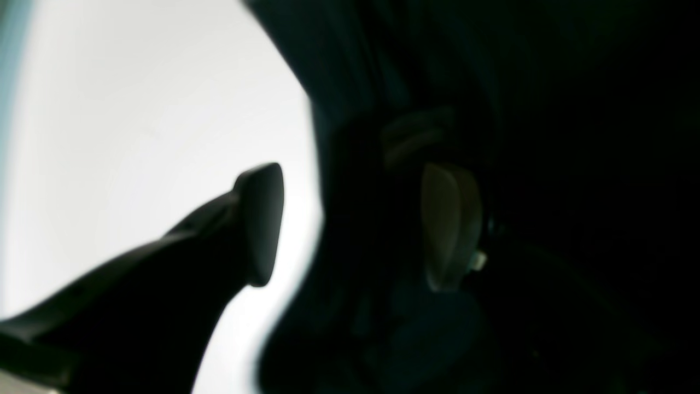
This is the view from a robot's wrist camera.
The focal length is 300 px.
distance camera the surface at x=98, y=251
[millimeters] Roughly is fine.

215

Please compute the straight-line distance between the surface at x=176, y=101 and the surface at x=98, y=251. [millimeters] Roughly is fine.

130

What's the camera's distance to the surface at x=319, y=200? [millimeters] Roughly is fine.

152

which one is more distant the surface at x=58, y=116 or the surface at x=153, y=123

surface at x=58, y=116

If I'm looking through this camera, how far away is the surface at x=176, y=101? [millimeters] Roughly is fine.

182

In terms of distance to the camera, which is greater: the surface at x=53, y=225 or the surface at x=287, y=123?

surface at x=53, y=225

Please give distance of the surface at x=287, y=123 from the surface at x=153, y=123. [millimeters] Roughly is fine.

100

